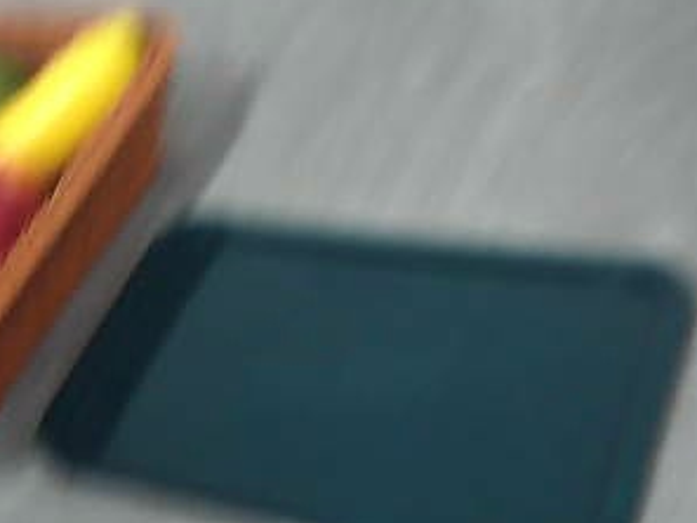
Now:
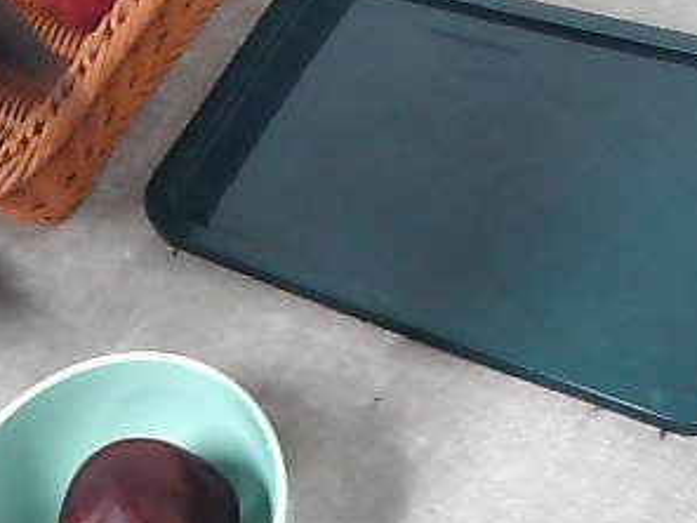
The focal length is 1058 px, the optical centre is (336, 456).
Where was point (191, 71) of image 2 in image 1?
[77, 318]
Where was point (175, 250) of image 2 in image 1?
[70, 480]
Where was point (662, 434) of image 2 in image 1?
out of view
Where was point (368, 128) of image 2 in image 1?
[243, 351]
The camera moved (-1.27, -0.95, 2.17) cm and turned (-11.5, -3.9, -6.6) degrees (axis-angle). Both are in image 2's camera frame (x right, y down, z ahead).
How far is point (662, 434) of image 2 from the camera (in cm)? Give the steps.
In image 1: out of view, so can't triangulate
Estimated depth ~ 36.7 cm
